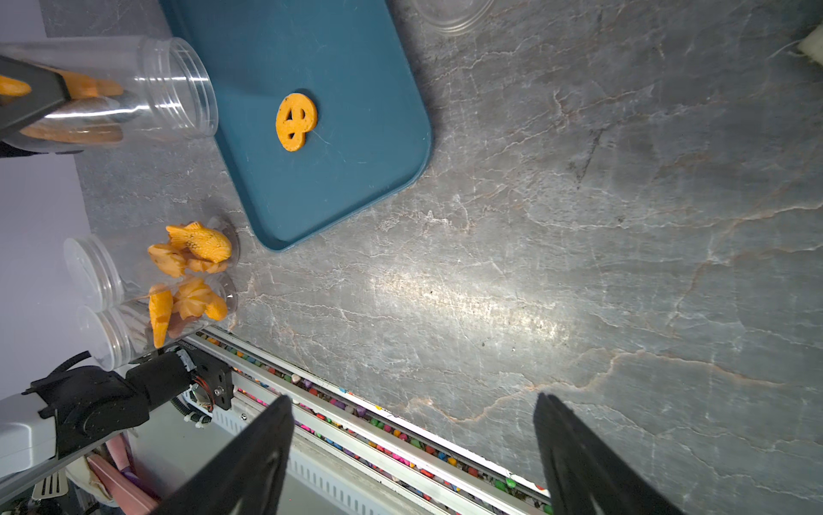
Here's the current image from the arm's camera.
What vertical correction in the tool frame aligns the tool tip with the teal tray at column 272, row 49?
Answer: 4.9 inches up
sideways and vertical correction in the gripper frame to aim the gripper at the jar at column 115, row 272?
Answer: 10.3 inches left, then 1.6 inches down
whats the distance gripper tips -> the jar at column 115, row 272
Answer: Roughly 11.9 inches
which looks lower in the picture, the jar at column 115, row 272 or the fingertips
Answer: The fingertips
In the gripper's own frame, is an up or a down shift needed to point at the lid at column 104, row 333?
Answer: Down
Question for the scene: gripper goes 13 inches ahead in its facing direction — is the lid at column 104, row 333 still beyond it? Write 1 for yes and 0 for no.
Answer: 0
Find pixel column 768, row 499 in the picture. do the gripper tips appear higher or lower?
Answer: Higher
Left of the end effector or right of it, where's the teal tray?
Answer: Left
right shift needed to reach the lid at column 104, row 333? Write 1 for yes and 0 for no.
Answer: 0
